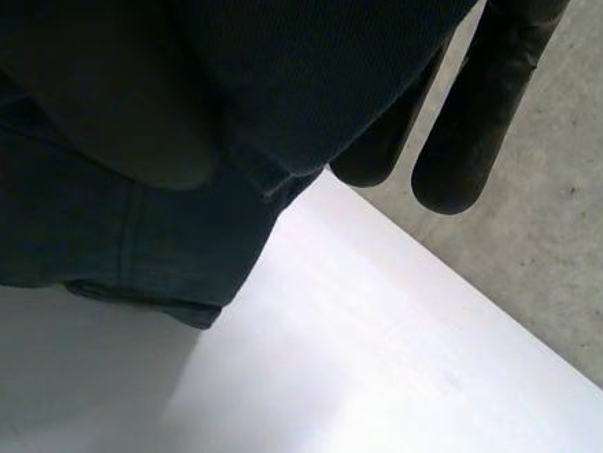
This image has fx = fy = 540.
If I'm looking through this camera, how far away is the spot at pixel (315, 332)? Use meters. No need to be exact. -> The spot at pixel (315, 332) sits about 0.36 meters away.
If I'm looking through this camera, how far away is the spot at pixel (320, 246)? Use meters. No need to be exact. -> The spot at pixel (320, 246) sits about 0.49 meters away.
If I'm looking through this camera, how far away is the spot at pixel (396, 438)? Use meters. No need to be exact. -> The spot at pixel (396, 438) sits about 0.32 meters away.
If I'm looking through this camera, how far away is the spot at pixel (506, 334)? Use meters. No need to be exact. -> The spot at pixel (506, 334) sits about 0.57 meters away.
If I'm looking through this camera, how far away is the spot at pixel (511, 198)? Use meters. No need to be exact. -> The spot at pixel (511, 198) sits about 0.62 meters away.
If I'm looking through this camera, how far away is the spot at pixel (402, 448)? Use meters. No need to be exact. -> The spot at pixel (402, 448) sits about 0.31 meters away.
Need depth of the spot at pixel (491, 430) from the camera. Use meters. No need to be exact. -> About 0.38 meters from the camera.
